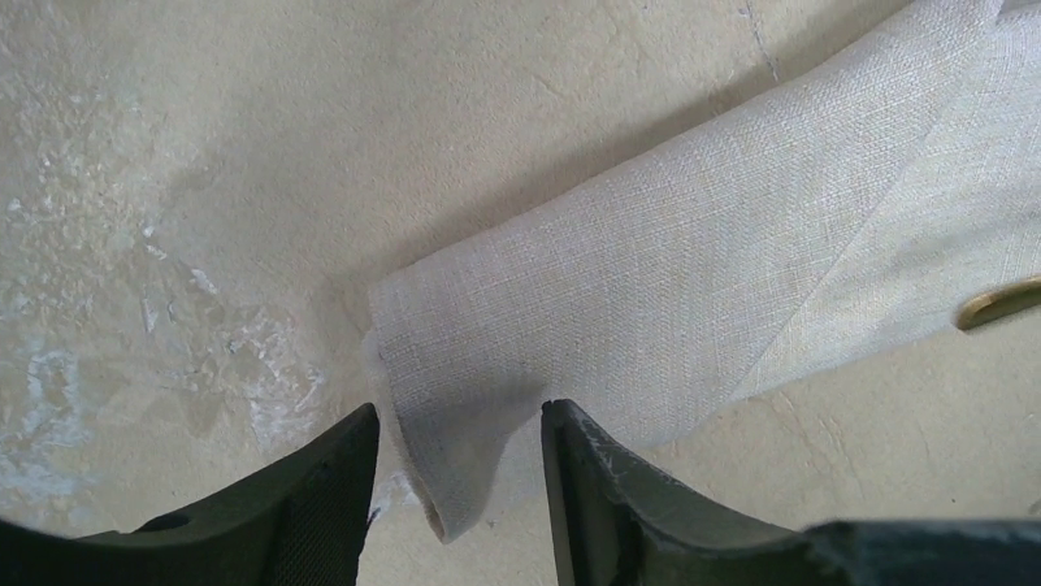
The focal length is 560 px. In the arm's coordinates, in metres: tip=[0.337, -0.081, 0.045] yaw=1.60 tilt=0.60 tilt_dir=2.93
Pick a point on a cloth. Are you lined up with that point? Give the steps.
Cloth: at (779, 247)
Spot straight below the gripper: (468, 411)
Gap right in the image ~ 0.089 m
Gap up in the image ~ 0.040 m
Image right, in the arm's axes = (cos(yaw), sin(yaw)) = (cos(1.60), sin(1.60)) = (-0.029, 1.000)
Image up, in the arm's axes = (-sin(yaw), cos(yaw)) = (-1.000, -0.029)
Move = gap right * image right + gap up * image up = 0.089 * (-0.029, 1.000) + 0.040 * (-1.000, -0.029) = (-0.043, 0.088) m
New position = tip + move = (0.337, -0.081) + (-0.043, 0.088) = (0.294, 0.007) m
Distance to move = sqrt((-0.043)**2 + 0.088**2) = 0.098 m
Lined up (within 0.02 m)? 0.098 >= 0.02, so no
